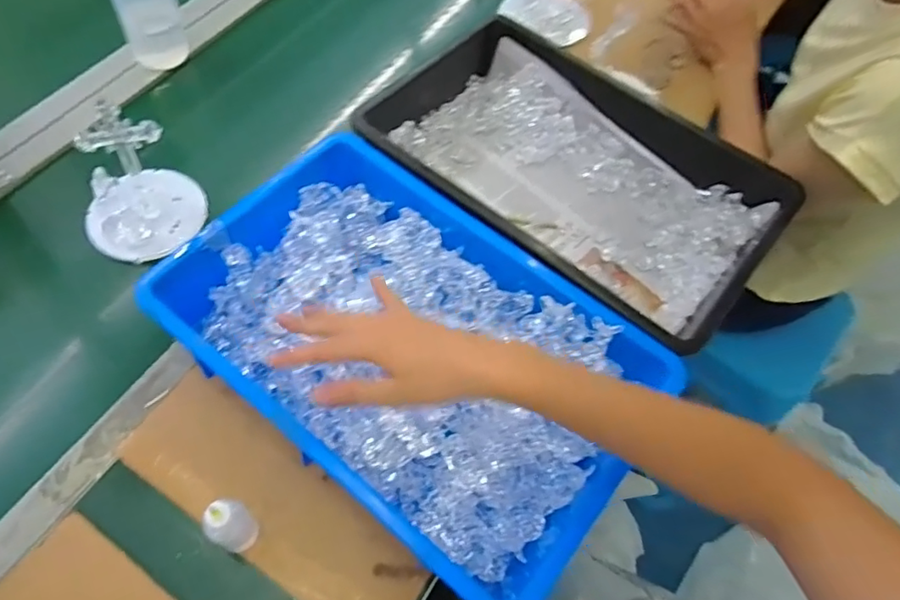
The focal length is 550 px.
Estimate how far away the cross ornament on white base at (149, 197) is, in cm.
60.0
